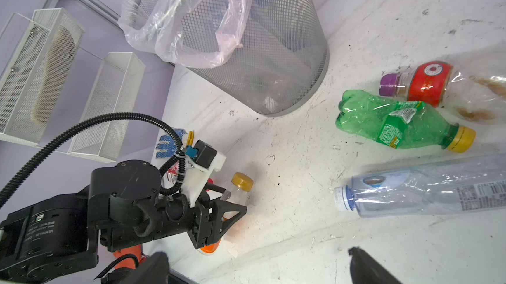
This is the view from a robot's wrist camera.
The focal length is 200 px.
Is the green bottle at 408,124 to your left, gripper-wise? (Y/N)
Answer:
N
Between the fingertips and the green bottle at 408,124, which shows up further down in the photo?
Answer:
the fingertips
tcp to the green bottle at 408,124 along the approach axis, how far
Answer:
174 mm
